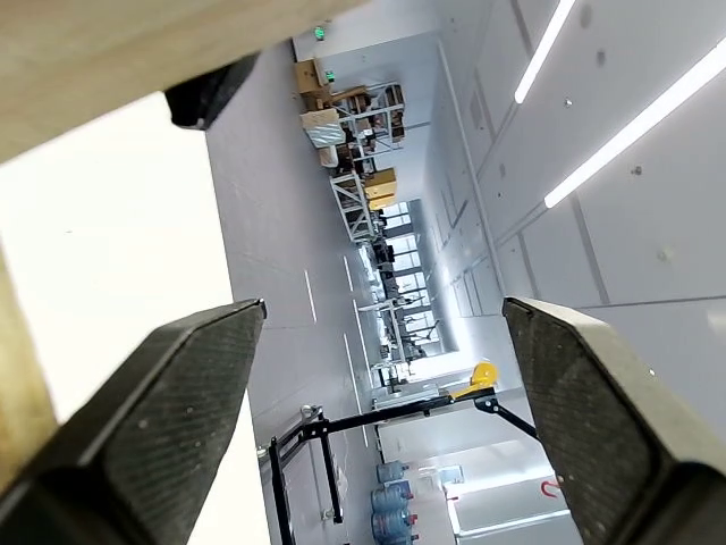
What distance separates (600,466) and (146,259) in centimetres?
32.4

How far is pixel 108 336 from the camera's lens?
0.232 m

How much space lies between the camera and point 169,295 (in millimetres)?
300

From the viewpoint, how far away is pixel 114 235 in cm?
25.6

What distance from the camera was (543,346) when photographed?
0.079 meters

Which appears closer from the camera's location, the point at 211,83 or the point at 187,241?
the point at 211,83

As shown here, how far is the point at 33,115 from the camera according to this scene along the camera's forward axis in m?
0.066

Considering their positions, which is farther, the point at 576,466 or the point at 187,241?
the point at 187,241

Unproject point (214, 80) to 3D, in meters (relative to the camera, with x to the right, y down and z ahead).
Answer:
(-0.038, -0.049, 0.082)

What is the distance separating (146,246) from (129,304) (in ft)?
0.186

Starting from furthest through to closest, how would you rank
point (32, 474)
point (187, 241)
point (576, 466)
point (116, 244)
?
point (187, 241)
point (116, 244)
point (576, 466)
point (32, 474)

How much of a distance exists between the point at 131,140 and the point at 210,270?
137 mm

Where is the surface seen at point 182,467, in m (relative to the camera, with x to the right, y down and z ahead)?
(-0.037, 0.033, 0.065)

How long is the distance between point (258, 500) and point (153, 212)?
0.305m

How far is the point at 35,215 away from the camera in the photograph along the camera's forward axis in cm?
20.1

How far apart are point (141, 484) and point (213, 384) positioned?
0.078 ft

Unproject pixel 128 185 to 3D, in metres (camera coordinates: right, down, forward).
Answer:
(-0.203, -0.084, 0.282)

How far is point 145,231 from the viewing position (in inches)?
11.40

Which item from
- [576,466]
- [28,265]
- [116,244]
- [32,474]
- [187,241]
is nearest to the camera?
[32,474]

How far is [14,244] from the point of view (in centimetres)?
18.5

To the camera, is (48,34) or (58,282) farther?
(58,282)

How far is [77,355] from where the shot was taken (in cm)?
20.7

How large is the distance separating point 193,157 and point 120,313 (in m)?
0.224
